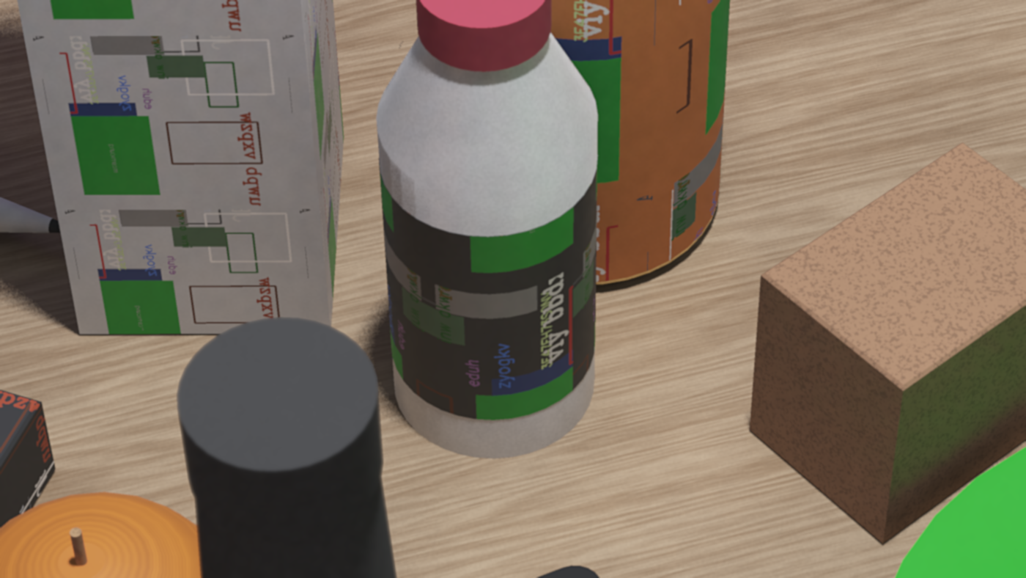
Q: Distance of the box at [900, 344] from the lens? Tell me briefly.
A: About 666 mm from the camera.
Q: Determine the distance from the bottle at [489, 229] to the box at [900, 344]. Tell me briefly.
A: Roughly 98 mm in a straight line.
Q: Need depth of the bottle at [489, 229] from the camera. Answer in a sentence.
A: The depth is 659 mm.
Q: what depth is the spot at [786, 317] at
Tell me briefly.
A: Roughly 682 mm.
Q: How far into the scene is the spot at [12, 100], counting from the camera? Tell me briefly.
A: About 809 mm.
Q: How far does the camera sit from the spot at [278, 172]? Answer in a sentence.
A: The depth is 704 mm.
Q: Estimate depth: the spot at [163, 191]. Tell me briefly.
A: About 709 mm.
